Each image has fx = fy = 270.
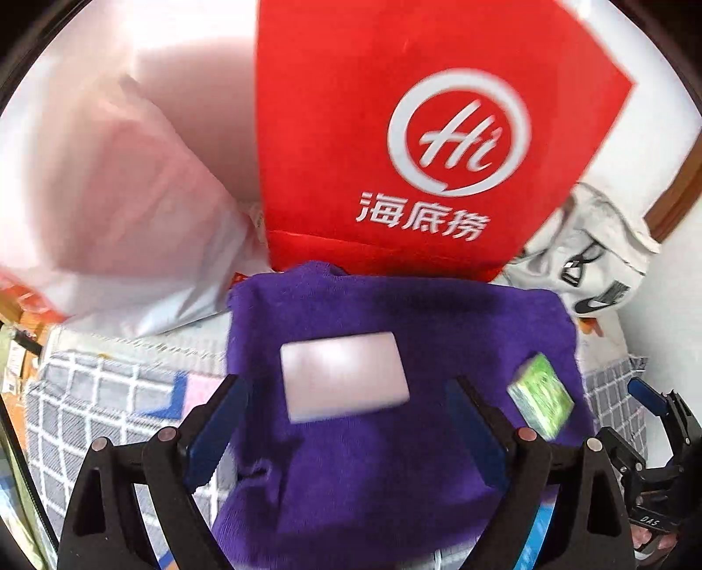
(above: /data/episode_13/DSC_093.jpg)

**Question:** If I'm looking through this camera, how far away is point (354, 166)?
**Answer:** 14.1 centimeters, roughly.

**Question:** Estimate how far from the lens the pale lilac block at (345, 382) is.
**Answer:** 16.7 centimeters.

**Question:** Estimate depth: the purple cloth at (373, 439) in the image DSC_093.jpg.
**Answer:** It's roughly 18.1 centimeters from the lens.

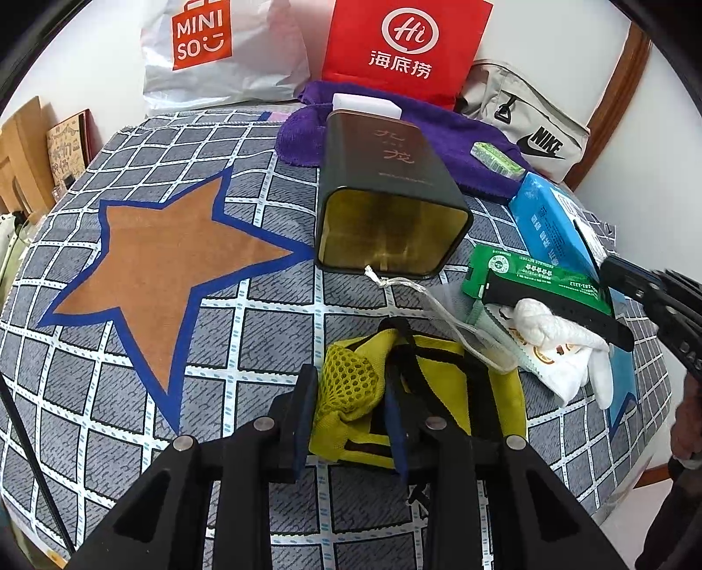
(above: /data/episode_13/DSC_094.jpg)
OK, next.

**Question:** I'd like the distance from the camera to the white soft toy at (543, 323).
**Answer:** I'd estimate 12.6 centimeters.

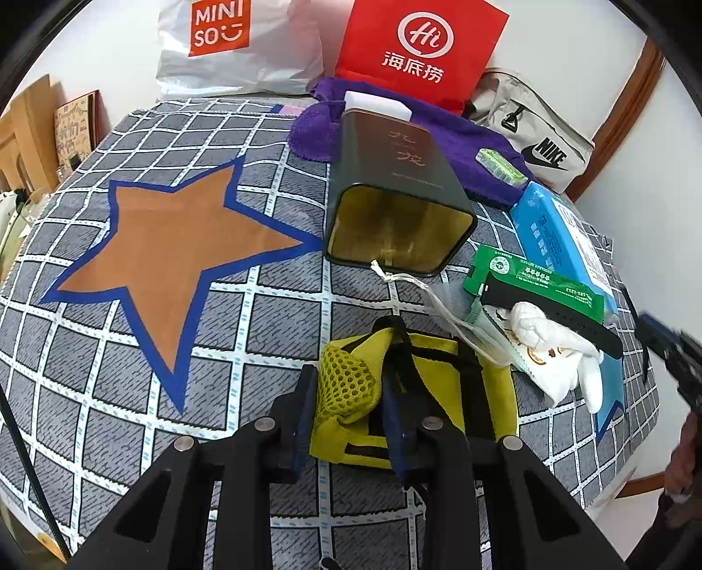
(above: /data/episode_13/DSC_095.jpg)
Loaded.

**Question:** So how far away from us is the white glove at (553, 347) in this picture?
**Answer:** 13.3 centimeters from the camera.

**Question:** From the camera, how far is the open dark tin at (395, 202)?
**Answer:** Looks like 12.6 centimeters.

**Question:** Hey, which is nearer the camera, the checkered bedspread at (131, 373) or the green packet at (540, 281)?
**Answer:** The checkered bedspread is closest.

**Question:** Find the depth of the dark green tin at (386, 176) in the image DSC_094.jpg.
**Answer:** Close to 12.1 centimeters.

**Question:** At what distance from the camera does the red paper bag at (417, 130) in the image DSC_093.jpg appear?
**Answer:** It's 11.8 centimeters away.

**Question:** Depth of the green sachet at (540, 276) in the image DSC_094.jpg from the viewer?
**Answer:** I'd say 15.5 centimeters.

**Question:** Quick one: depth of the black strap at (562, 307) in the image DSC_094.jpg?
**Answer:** 13.5 centimeters from the camera.

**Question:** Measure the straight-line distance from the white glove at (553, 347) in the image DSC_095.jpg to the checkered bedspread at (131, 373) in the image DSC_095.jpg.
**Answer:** 24.1 centimeters or so.

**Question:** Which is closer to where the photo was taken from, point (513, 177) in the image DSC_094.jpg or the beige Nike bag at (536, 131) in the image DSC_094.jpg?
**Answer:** The nearer one is point (513, 177) in the image DSC_094.jpg.

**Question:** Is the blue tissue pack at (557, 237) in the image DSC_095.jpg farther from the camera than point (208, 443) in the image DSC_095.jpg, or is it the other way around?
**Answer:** The blue tissue pack at (557, 237) in the image DSC_095.jpg is further.

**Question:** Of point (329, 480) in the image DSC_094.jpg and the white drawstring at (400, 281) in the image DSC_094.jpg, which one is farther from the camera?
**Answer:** The white drawstring at (400, 281) in the image DSC_094.jpg is deeper.

